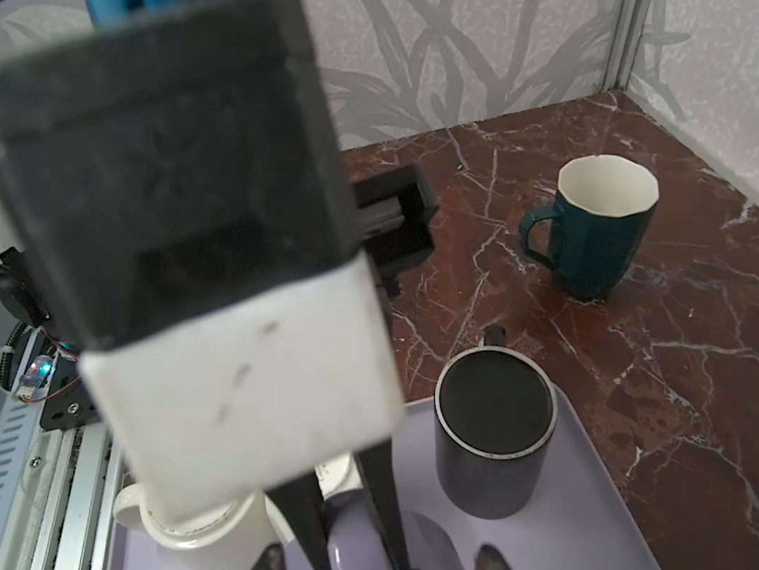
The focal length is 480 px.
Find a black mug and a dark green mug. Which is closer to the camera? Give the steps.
Black mug: pixel (492, 396), depth: about 32.0 cm
Dark green mug: pixel (597, 253), depth: about 43.3 cm
Comparison: 32.0 < 43.3
Answer: black mug
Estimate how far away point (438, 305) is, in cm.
50.6
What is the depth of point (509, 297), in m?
0.502
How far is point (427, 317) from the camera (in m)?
0.499
